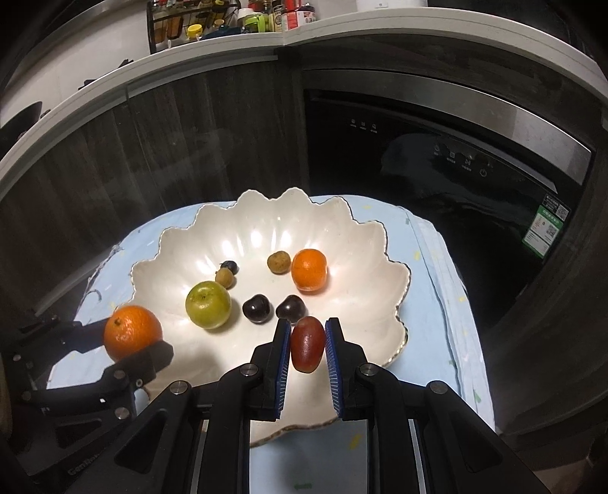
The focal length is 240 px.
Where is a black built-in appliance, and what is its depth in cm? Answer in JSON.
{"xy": [437, 163], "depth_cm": 30.3}
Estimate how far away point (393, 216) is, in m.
0.323
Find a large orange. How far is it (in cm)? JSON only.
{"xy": [132, 337], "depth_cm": 11.1}
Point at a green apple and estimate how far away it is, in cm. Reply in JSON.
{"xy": [208, 304], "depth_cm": 20.3}
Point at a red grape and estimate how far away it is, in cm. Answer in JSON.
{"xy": [307, 345], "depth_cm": 11.0}
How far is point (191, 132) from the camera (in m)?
0.422
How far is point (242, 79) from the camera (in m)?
0.402
